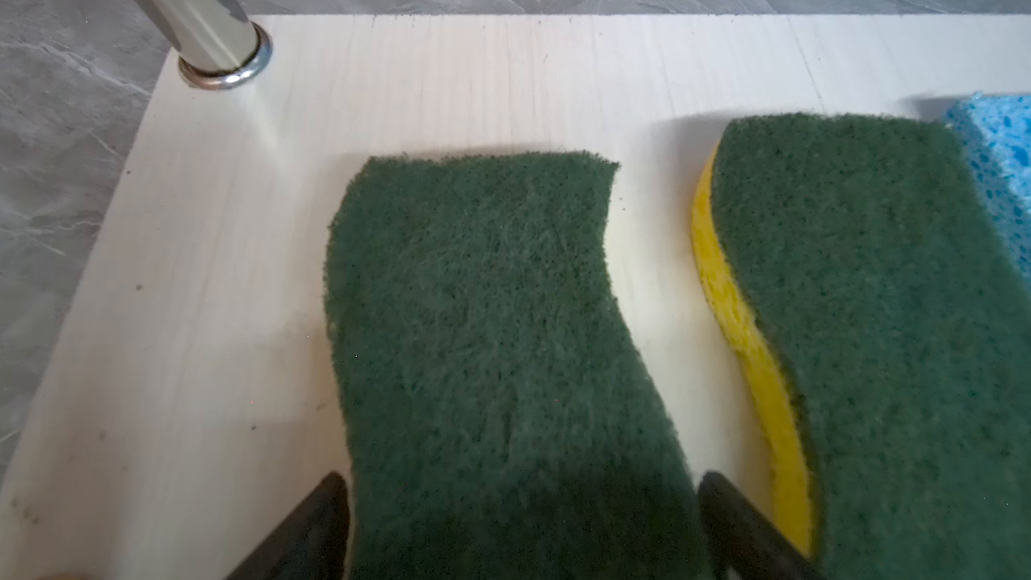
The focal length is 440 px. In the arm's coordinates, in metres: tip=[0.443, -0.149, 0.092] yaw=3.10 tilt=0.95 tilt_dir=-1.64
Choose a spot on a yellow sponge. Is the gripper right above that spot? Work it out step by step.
Yellow sponge: pixel (793, 508)
Going straight down, the gripper lands at: (521, 503)
Offset right in the image ≈ 0.059 m
Offset up in the image ≈ -0.002 m
Image right, in the arm's axes = (cos(yaw), sin(yaw)) = (cos(3.10), sin(3.10)) = (-0.999, 0.042)
Image up, in the arm's axes = (-sin(yaw), cos(yaw)) = (-0.042, -0.999)
Move = offset right · image right + offset up · image up = 0.059 · (-0.999, 0.042) + (-0.002) · (-0.042, -0.999) = (-0.059, 0.004) m
Target = tip + move = (0.443, -0.149) + (-0.059, 0.004) = (0.384, -0.145) m
Distance to move = √((-0.059)² + 0.004²) = 0.059 m
Lined up (within 0.02 m)? 0.059 ≥ 0.02, so no
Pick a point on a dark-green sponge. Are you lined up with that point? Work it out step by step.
Dark-green sponge: pixel (529, 536)
Going straight down, the gripper lands at: (521, 503)
Offset right in the image ≈ 0.001 m
Offset up in the image ≈ -0.005 m
Image right, in the arm's axes = (cos(yaw), sin(yaw)) = (cos(3.10), sin(3.10)) = (-0.999, 0.042)
Image up, in the arm's axes = (-sin(yaw), cos(yaw)) = (-0.042, -0.999)
Move = offset right · image right + offset up · image up = 0.001 · (-0.999, 0.042) + (-0.005) · (-0.042, -0.999) = (-0.001, 0.005) m
Target = tip + move = (0.443, -0.149) + (-0.001, 0.005) = (0.442, -0.144) m
Distance to move = √((-0.001)² + 0.005²) = 0.005 m
Lined up (within 0.02 m)? 0.005 < 0.02, so yes
